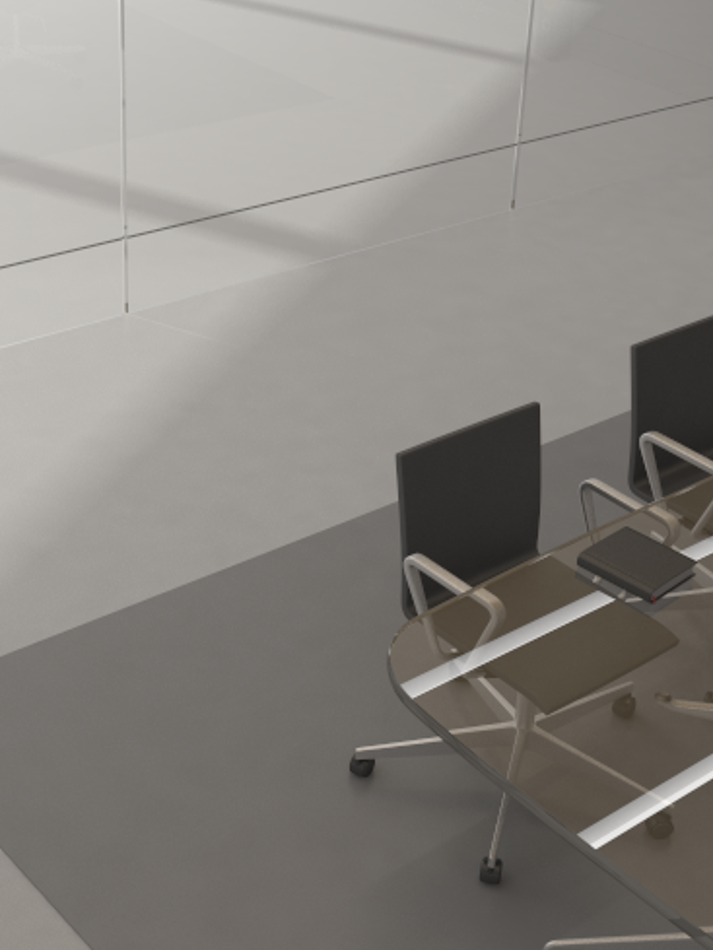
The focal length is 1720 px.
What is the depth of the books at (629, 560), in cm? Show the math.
Opposite edges: (590, 545), (678, 587)
Actual size ≈ 19.6 cm
Size in the image = √((678 - 590)² + (587 - 545)²) = 98 px
Depth = focal length · actual size / size in the image = 1720 · 19.6 / 98 = 344.0 cm
